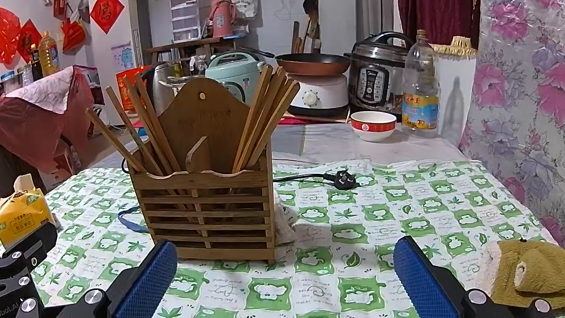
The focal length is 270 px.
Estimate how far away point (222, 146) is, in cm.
29.0
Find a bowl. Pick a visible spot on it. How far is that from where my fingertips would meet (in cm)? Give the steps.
Where the fingertips would meet: pixel (287, 238), depth: about 12.9 cm
Bowl: pixel (373, 126), depth: about 61.7 cm
Ahead = object depth - fingertip depth = 61.7 - 12.9 = 48.8 cm
Right of the fingertips: about 21.1 cm
Down from the fingertips: about -13.0 cm
Total distance = sqrt(ahead^2 + right^2 + down^2) = sqrt(48.8^2 + 21.1^2 + (-13.0)^2) = 54.7 cm
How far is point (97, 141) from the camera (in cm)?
209.6
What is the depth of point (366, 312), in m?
0.212
